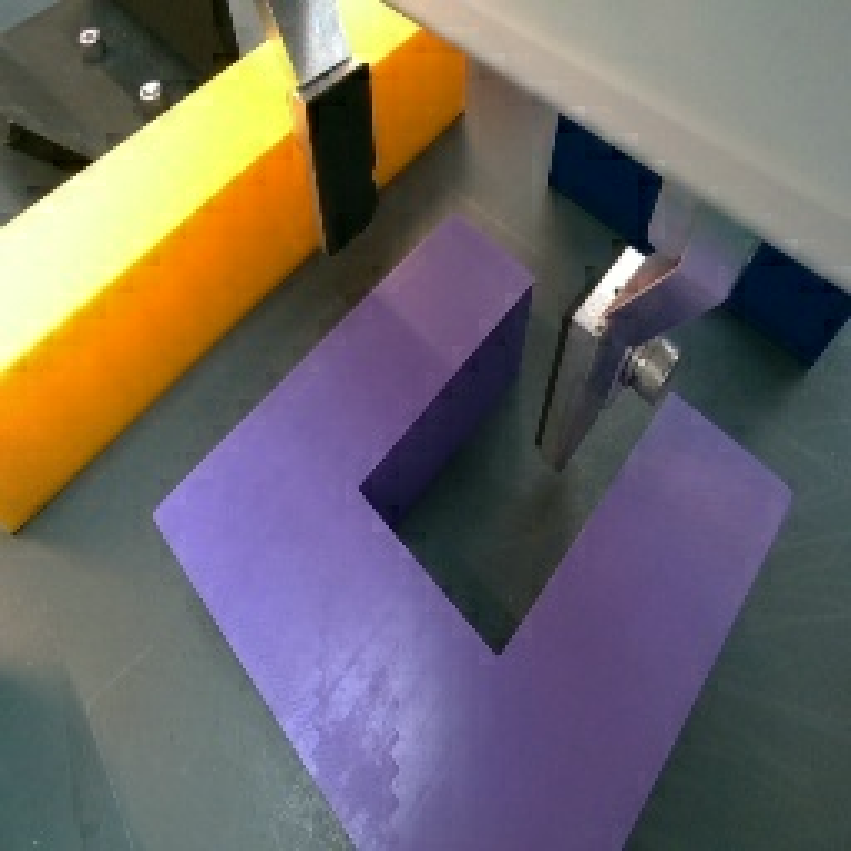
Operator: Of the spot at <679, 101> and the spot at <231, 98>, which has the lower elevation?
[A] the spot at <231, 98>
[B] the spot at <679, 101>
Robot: [A] the spot at <231, 98>
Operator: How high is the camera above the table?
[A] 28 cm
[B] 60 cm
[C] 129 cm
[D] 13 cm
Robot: [D] 13 cm
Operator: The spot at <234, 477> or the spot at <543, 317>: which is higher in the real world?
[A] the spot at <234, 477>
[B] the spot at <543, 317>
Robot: [A] the spot at <234, 477>
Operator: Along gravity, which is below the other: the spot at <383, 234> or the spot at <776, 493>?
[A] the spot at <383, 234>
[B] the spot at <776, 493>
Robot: [A] the spot at <383, 234>
